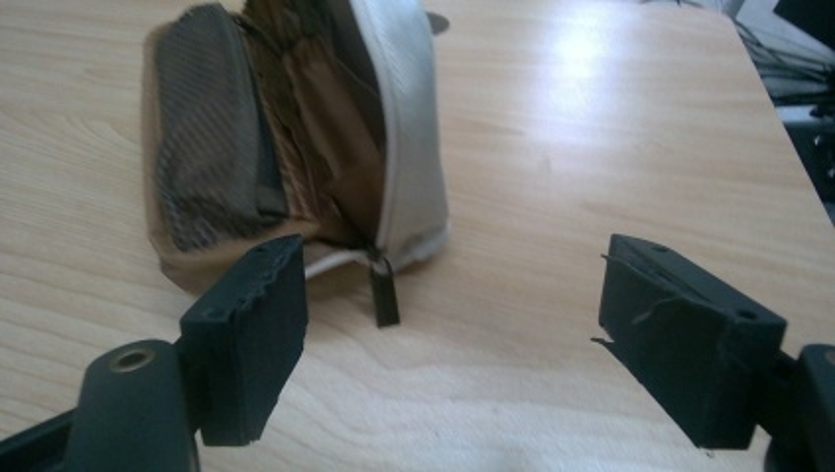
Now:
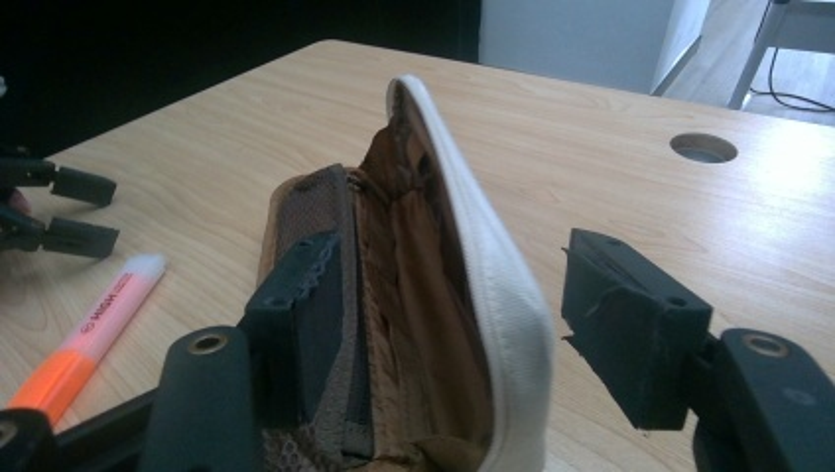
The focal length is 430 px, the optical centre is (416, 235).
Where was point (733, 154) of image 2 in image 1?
[446, 25]
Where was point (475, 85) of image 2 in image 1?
out of view
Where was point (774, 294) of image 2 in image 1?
[463, 144]
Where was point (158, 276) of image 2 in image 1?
out of view
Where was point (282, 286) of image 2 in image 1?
on the gripper
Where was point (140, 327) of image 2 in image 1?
out of view
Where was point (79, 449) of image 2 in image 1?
on the gripper
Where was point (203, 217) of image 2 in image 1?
out of view
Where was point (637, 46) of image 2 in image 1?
out of view
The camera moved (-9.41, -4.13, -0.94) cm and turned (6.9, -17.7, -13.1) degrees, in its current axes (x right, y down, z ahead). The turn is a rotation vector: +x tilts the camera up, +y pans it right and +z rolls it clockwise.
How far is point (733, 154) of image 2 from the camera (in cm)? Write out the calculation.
Match in image 1: (446, 25)
Lens distortion: small
Corrected for the turn = (446, 25) rotated by (-6.9, 17.7, 13.1) degrees = (625, 99)
Parallax in x = 625 − 733 = -108 px
Pixels from centre = 625 − 416 = 209 px
Depth = (focal length × move right − pixels from centre × move ahead) ÷ parallax = (430 × (-9.41) − 209 × (-0.94)) ÷ (-108) = (-4046.3 − (-196.46)) ÷ (-108) = -3849.84 ÷ (-108) = 35.6 cm
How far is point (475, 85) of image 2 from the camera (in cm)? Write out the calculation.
Match in image 1: out of view, so can't triangulate
Depth by eye ≈ 49.7 cm
